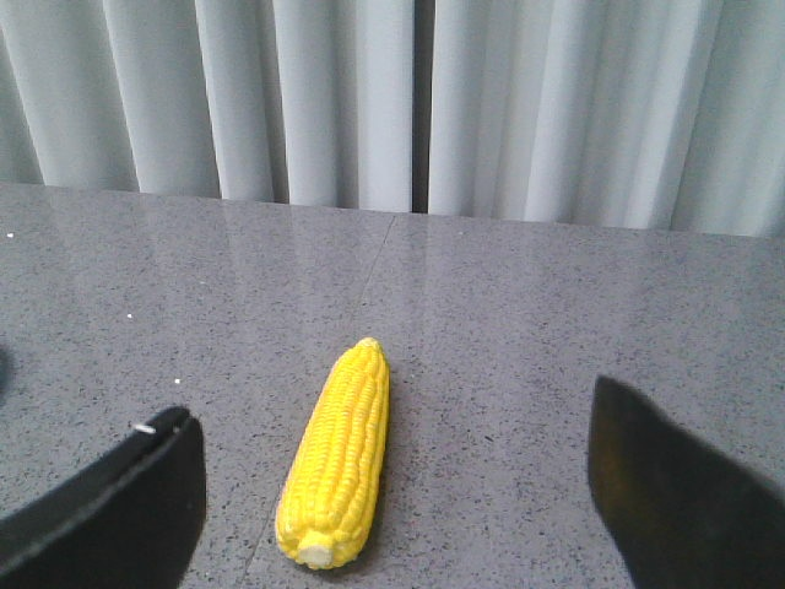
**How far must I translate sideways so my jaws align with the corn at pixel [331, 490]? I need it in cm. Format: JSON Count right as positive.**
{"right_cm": -3.3}

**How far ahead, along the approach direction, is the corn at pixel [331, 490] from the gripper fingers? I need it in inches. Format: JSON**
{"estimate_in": 6.0}

